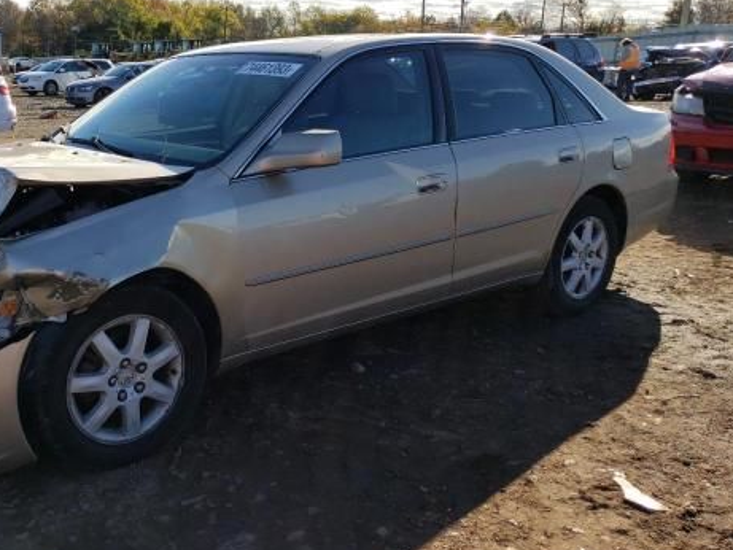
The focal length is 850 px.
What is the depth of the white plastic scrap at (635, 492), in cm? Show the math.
Edges: (612, 472), (664, 512)
Real size ≈ 24.0 cm
Size in pixels = √((664 − 612)² + (512 − 472)²) = 66 px
Depth = focal length × real size / size in pixels = 850 × 24.0 / 66 = 309.1 cm
